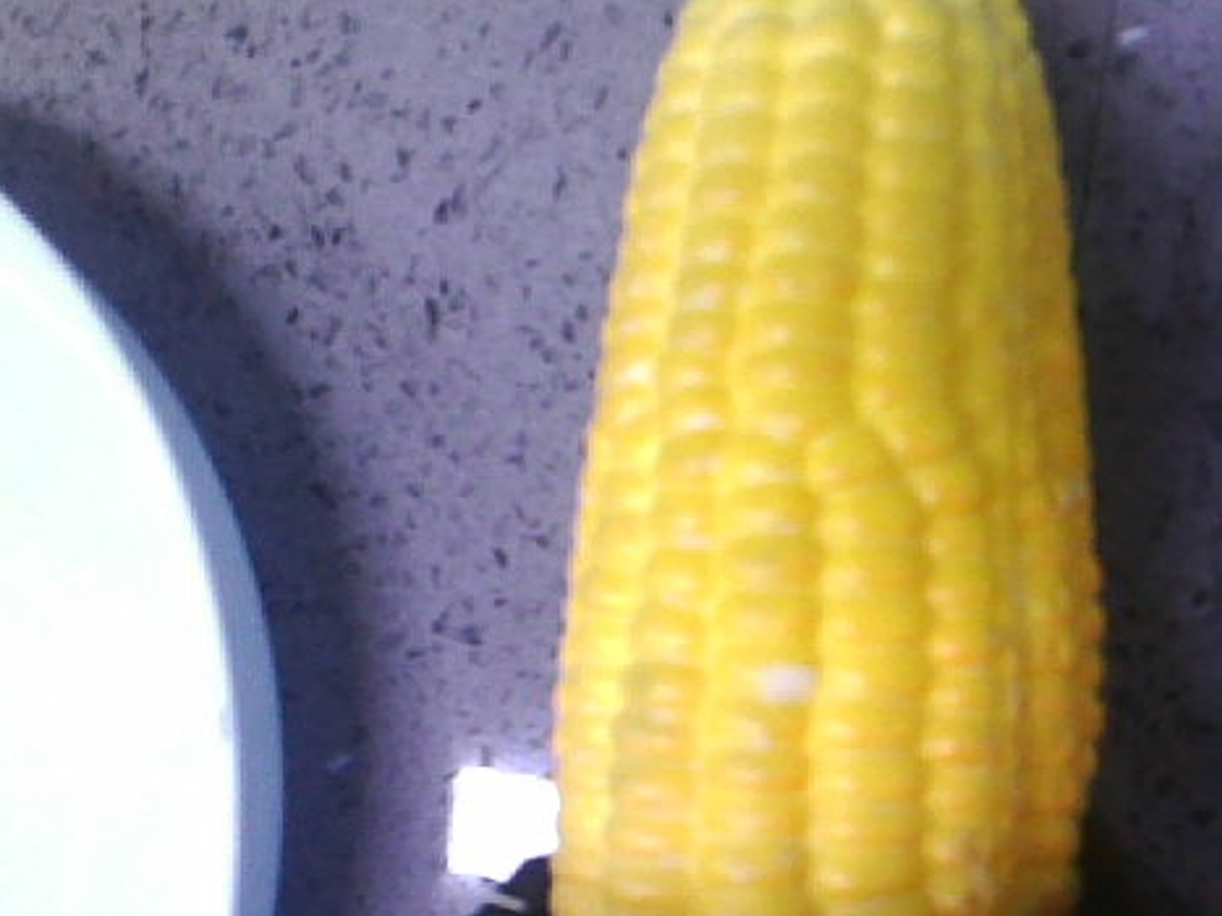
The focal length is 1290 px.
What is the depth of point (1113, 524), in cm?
13.8
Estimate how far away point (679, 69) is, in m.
0.115
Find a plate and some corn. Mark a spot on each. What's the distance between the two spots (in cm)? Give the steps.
Plate: pixel (124, 726), depth ≈ 16.1 cm
Corn: pixel (828, 681), depth ≈ 9.4 cm
Offset across the image ≈ 8.6 cm
Depth offset = 16.1 − 9.4 = 6.7 cm
Distance = √(offset across the image² + depth offset²) = √(8.6² + 6.7²) = 10.9 cm
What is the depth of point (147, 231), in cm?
16.9
